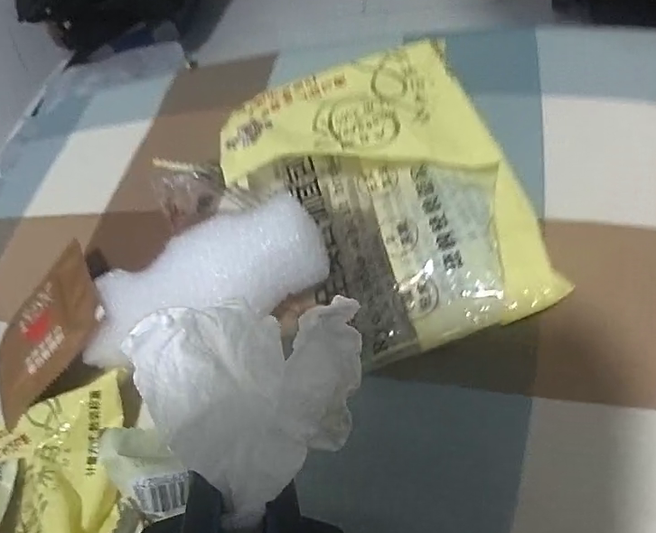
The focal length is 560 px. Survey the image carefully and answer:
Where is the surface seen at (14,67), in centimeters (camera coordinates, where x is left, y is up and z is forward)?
(67.9, 47.2, 105.6)

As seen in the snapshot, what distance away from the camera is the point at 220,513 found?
9.4cm

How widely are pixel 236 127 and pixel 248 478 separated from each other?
0.154 metres

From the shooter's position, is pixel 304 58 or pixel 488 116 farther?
pixel 304 58

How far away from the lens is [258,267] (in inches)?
6.33

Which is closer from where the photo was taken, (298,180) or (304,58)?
(298,180)

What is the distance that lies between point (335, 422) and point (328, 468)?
0.151 feet

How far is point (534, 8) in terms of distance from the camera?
0.924m

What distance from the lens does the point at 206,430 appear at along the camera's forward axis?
10.2 cm

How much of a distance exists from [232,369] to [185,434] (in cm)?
1.6

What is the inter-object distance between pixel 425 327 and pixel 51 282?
0.147 metres

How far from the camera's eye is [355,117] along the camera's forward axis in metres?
0.198

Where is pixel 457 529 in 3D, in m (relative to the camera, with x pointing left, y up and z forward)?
(-0.036, -0.067, 0.131)

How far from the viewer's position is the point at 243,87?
10.31 inches

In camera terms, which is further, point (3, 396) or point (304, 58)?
point (304, 58)

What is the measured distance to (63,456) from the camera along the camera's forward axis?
0.156m

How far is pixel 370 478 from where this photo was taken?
0.476ft
